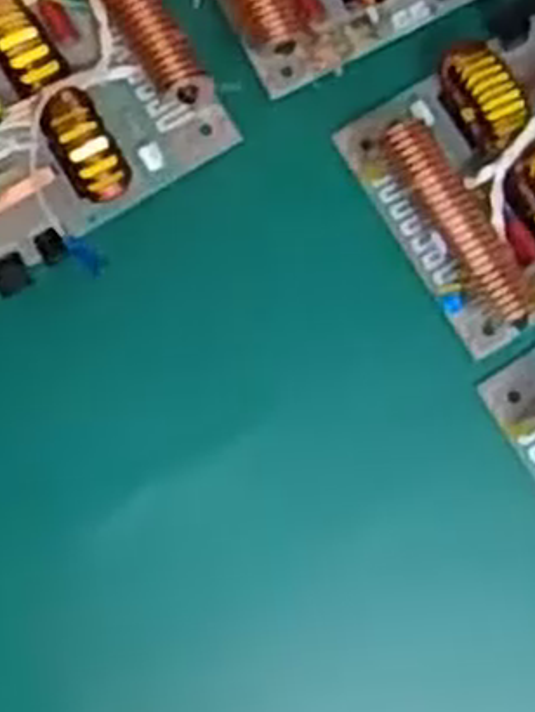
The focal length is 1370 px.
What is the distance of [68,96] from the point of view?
595mm

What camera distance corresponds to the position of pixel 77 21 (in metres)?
0.64

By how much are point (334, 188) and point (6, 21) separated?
0.17m

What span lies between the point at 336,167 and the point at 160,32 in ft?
0.35

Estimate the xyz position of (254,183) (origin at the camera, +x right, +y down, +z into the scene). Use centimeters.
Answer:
(-0.6, -8.2, 64.9)

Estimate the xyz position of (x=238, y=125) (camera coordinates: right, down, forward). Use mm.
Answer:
(-14, -110, 649)

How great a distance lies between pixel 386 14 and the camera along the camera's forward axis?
0.64 metres

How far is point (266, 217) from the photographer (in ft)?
2.13

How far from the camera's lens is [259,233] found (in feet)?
2.13

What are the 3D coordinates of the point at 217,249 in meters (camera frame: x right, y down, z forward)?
(-0.023, -0.051, 0.652)

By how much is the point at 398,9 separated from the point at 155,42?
122 millimetres

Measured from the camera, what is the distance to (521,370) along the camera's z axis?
0.63 metres

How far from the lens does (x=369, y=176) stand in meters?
0.63

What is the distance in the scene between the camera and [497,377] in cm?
62.7

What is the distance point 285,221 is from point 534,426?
148 mm

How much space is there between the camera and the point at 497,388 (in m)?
0.63
